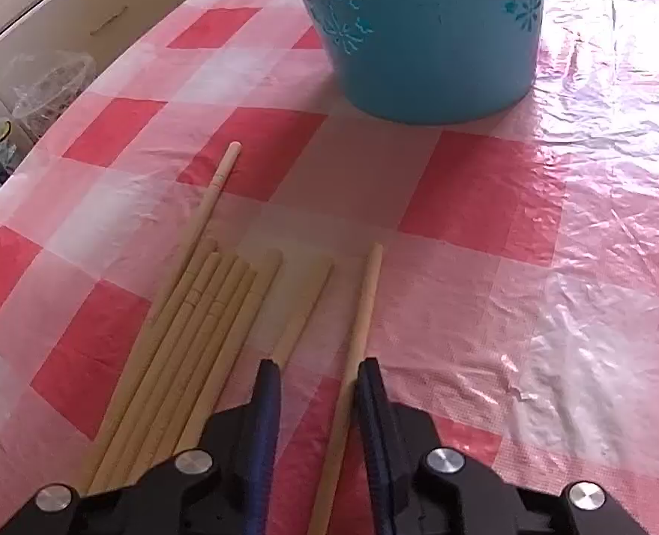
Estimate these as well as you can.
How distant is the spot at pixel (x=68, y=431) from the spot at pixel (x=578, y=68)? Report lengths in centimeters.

~27.4 cm.

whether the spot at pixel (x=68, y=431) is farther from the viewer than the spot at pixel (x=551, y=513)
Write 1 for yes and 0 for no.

1

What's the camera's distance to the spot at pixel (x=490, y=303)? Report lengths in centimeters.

~13.6 cm.

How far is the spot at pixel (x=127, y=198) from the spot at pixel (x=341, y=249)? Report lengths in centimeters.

~11.7 cm.

